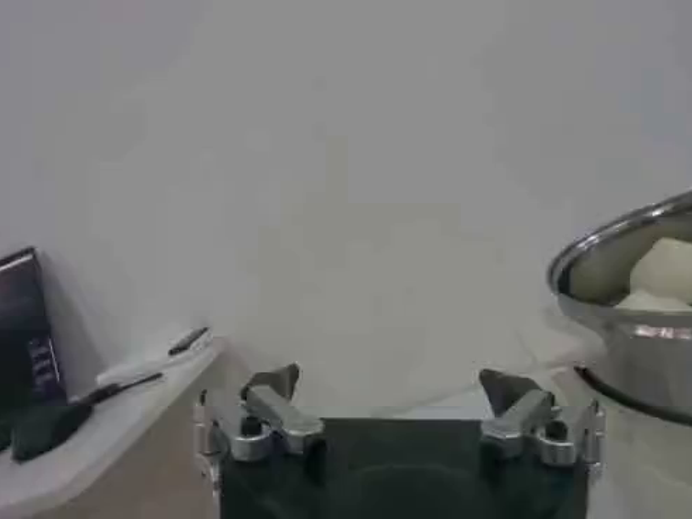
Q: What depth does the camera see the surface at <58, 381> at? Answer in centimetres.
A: Its depth is about 75.1 cm.
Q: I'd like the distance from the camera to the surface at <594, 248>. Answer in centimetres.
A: I'd estimate 44.0 cm.
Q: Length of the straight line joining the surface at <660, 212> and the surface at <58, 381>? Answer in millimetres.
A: The distance is about 858 mm.
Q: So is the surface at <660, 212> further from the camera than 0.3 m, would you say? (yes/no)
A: yes
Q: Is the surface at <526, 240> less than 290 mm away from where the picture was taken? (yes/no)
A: no
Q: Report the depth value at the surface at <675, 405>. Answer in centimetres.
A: Close to 26.5 cm.
